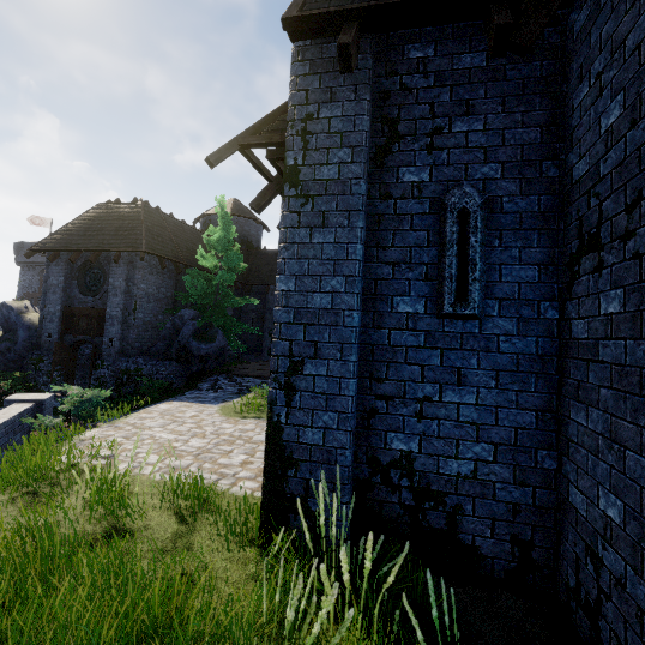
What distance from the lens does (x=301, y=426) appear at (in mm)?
4303

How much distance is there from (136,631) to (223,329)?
18.9 meters

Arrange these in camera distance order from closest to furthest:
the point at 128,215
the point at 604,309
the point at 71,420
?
the point at 604,309
the point at 71,420
the point at 128,215

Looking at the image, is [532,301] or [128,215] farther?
[128,215]

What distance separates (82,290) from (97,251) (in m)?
2.50

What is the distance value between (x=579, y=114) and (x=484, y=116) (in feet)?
3.05

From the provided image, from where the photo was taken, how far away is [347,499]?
13.7ft

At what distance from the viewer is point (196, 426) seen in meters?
9.38

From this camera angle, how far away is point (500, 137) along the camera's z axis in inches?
162

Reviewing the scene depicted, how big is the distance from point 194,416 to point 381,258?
26.0 feet

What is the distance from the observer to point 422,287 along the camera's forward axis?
4.26 meters

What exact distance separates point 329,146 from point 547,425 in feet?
12.4

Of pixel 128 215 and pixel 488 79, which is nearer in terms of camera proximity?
pixel 488 79

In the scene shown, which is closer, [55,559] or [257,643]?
[257,643]

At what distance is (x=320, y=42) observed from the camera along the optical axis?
14.5ft

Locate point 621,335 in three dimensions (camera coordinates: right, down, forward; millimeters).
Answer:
(2148, 85, 2764)

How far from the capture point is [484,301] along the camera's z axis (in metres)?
4.10

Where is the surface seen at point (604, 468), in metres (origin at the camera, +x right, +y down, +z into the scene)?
(2.15, 1.10, 2.97)

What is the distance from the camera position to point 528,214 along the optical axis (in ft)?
13.2

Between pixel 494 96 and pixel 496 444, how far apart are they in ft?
12.4

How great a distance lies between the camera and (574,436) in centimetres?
353

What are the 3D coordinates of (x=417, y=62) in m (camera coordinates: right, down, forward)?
(1.12, -3.05, 4.36)

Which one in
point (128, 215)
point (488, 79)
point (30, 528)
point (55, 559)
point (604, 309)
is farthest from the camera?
point (128, 215)
